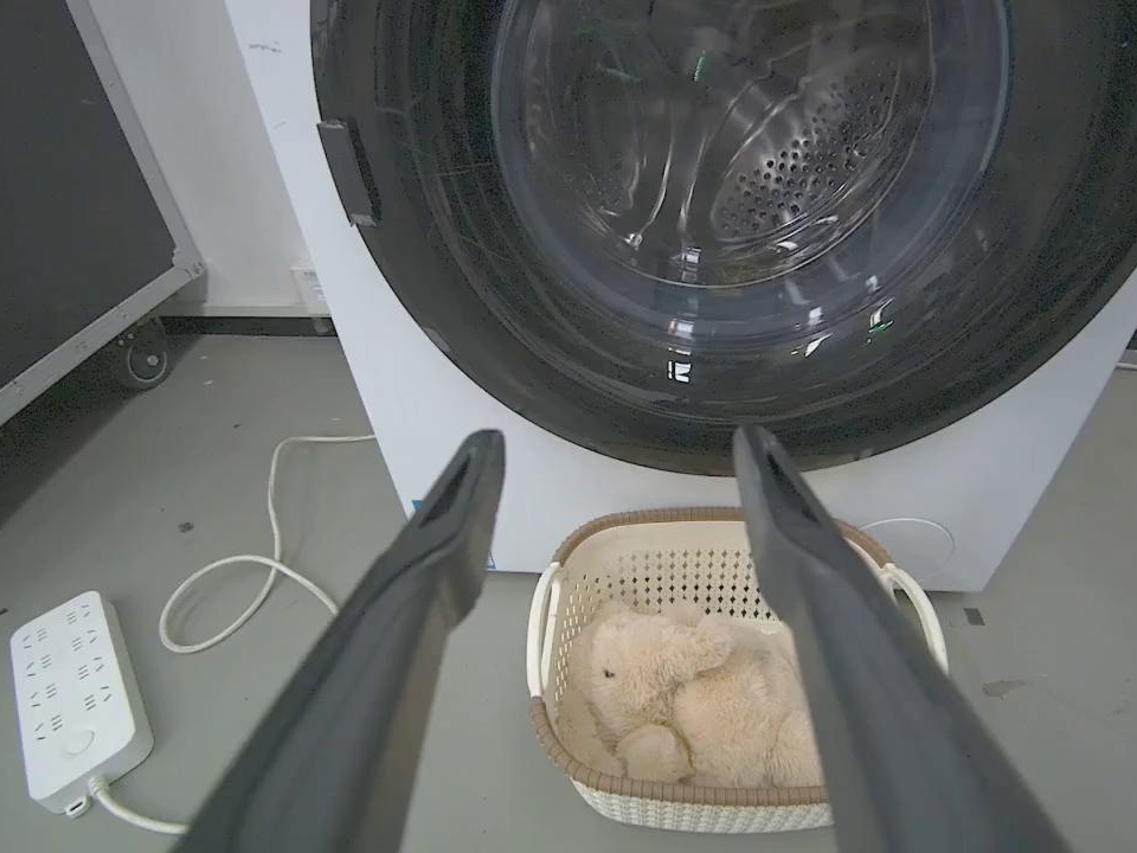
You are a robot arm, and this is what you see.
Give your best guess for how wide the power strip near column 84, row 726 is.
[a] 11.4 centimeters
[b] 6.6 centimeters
a
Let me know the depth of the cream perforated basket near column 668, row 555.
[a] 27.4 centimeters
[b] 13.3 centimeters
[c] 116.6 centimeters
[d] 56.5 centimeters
d
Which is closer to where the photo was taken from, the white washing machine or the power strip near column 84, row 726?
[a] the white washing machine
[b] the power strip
a
